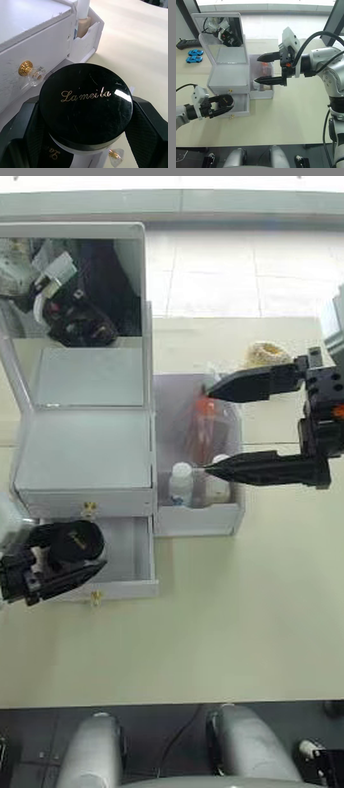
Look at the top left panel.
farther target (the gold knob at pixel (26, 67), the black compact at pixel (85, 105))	gold knob
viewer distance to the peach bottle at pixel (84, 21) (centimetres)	22.3
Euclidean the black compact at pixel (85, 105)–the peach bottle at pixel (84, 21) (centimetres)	19.0
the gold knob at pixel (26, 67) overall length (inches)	0.5
